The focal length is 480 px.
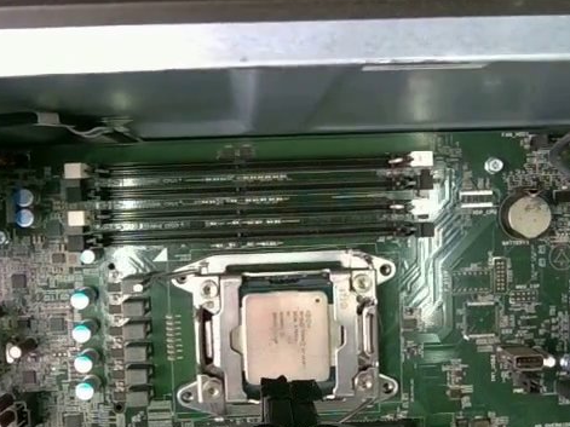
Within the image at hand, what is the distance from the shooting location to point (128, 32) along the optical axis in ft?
0.224

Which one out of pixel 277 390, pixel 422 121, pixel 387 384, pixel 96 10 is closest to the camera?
pixel 96 10

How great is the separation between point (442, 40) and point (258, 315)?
0.530 feet

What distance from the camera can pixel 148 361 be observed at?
0.712 ft

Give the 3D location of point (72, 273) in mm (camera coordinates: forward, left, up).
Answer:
(214, 98, -28)

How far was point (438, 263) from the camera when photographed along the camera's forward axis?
0.745 feet

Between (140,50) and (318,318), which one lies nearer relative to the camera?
(140,50)

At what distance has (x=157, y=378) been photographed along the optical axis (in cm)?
21.8

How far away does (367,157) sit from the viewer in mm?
220

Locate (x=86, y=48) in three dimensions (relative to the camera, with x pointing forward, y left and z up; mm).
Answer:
(68, 29, 24)

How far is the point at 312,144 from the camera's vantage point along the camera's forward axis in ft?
0.718

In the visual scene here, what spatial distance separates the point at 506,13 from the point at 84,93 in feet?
0.378

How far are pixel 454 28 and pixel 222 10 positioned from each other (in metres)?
0.035

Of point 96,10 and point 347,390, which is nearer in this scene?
point 96,10

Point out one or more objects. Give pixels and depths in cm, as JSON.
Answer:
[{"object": "case wall", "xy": [235, 53], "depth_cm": 7.0}, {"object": "cpu cover", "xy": [213, 336], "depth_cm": 21.3}]

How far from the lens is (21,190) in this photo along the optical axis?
203 millimetres

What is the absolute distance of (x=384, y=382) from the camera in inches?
8.88

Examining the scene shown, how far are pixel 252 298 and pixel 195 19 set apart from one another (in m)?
0.158
